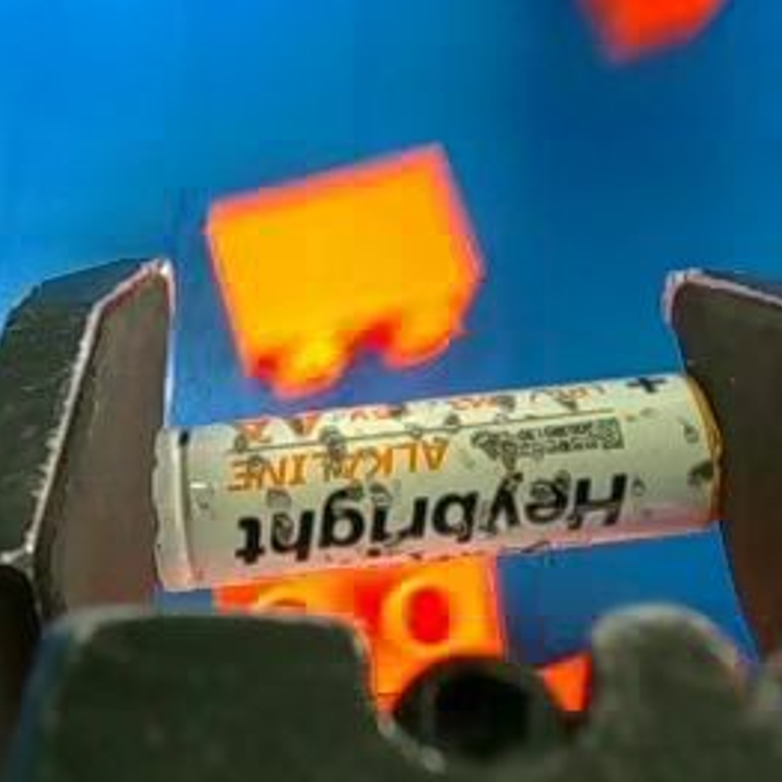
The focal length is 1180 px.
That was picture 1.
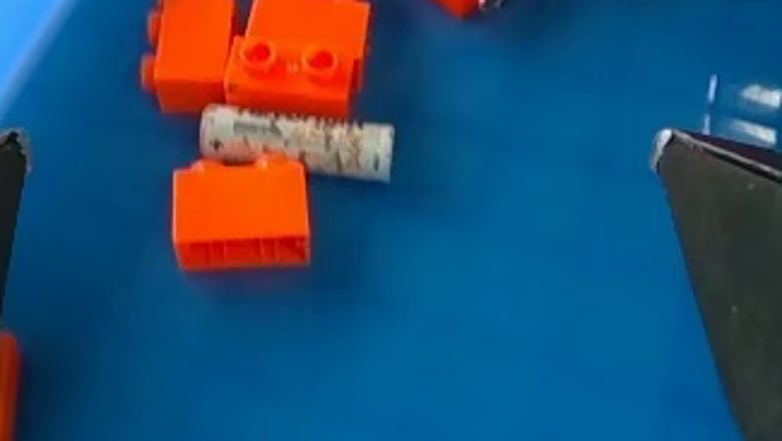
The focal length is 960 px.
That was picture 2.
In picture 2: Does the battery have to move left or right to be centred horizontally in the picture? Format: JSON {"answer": "right"}
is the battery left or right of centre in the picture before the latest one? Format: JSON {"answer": "right"}
